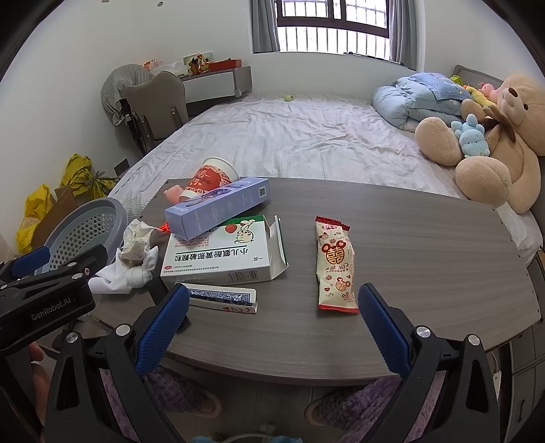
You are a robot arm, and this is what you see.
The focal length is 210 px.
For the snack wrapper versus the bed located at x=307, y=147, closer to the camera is the snack wrapper.
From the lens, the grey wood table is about 9 inches away.
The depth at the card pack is 8 inches.
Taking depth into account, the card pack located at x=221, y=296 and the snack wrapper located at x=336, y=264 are 5 inches apart.
